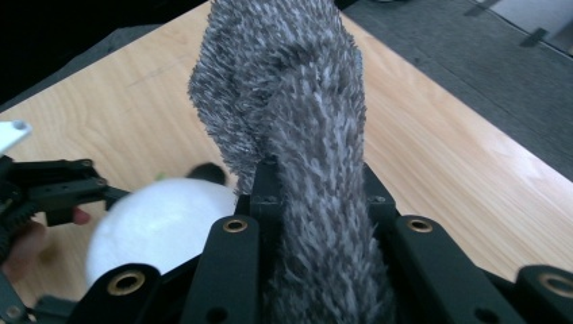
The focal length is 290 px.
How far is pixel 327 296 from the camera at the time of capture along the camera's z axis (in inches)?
2.61

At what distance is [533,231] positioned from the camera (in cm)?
26.8

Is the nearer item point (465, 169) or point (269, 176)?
point (269, 176)

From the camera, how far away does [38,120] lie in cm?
35.8

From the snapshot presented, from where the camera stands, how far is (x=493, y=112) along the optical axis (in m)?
1.075

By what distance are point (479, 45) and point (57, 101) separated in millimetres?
1441

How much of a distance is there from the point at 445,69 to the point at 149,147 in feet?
3.966

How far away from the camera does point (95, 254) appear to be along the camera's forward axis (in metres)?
0.182

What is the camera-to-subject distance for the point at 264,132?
4.14 inches

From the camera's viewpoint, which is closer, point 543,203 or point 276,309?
point 276,309

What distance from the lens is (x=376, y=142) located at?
0.317 metres

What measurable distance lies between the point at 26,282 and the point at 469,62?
1433 mm

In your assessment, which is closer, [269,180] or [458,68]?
[269,180]

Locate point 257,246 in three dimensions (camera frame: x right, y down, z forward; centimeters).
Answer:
(-0.6, 1.9, 6.5)

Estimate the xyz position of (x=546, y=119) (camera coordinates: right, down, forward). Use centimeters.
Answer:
(93.8, -15.2, 104.8)

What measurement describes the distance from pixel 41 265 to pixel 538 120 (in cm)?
140.1

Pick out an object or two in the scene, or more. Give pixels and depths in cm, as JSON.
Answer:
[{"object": "grey fuzzy cloth", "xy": [297, 115], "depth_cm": 8.4}]

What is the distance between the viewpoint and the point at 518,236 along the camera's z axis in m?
0.267
